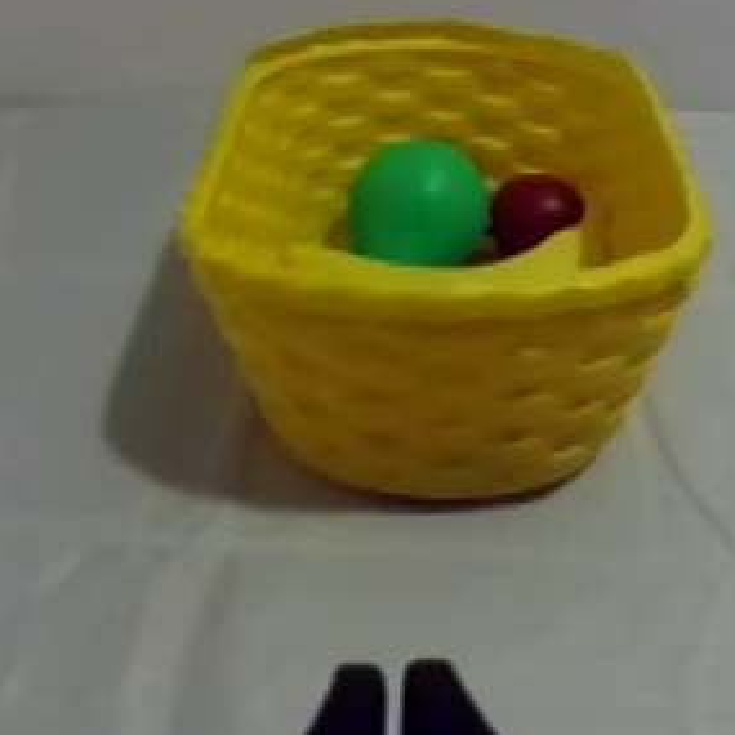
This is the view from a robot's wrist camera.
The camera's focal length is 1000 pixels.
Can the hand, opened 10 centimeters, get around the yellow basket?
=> no
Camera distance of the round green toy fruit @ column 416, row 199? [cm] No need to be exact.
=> 45 centimeters
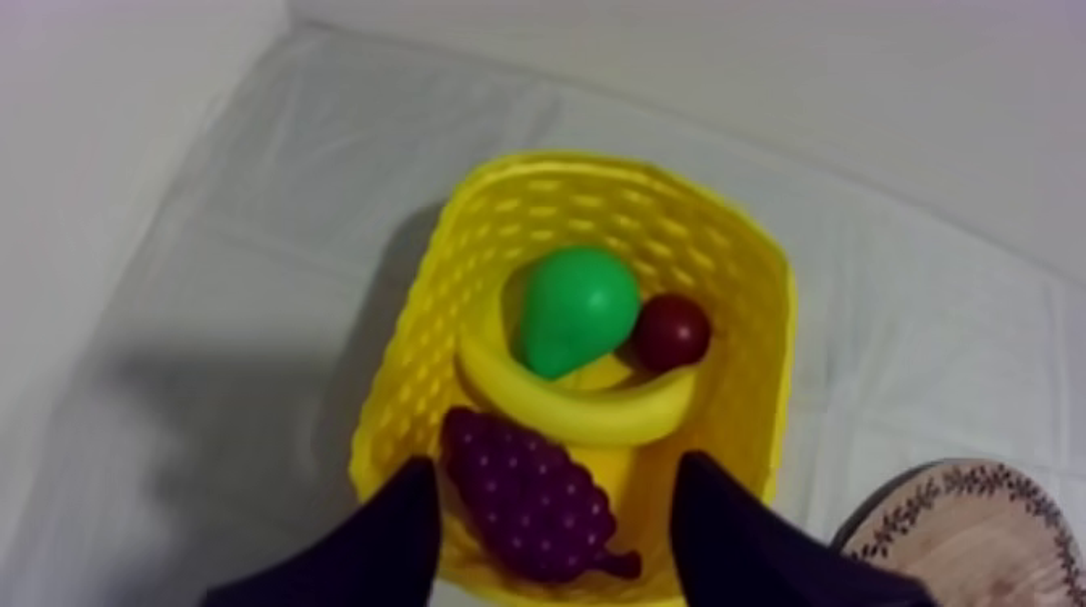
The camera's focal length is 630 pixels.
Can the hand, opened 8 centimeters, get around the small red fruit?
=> yes
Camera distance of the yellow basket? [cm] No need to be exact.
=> 30 centimeters
